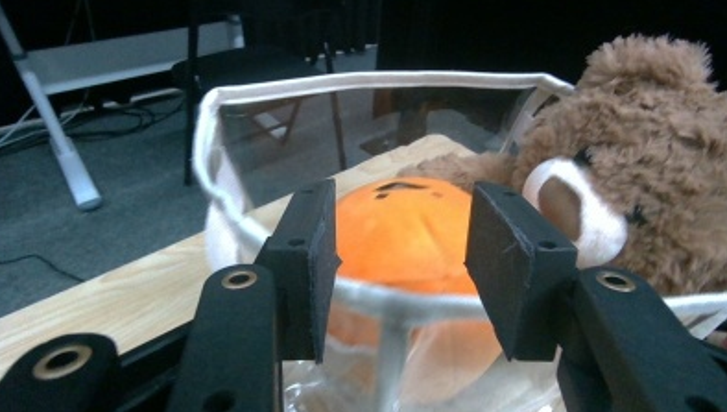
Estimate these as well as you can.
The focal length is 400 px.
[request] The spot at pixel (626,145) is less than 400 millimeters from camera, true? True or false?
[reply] True
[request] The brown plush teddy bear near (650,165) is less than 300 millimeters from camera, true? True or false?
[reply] True
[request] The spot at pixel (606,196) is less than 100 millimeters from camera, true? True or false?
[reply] False
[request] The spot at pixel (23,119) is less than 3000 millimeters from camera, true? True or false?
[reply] True
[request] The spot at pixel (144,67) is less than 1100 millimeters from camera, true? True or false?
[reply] False
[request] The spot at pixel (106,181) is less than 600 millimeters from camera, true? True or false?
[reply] False
